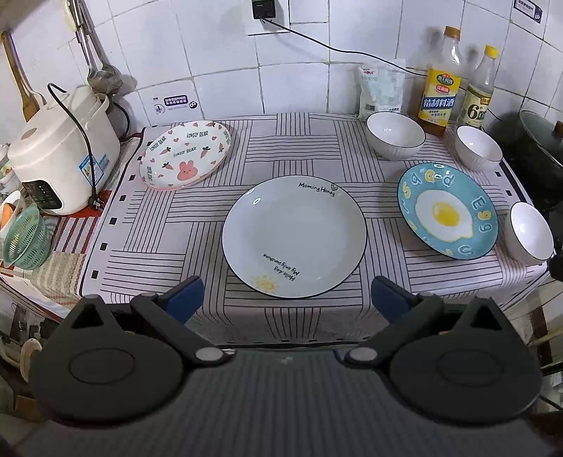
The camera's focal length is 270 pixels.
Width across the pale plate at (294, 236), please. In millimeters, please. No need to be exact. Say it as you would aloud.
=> two hundred ten millimetres
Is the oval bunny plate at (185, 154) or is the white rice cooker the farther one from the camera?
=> the oval bunny plate
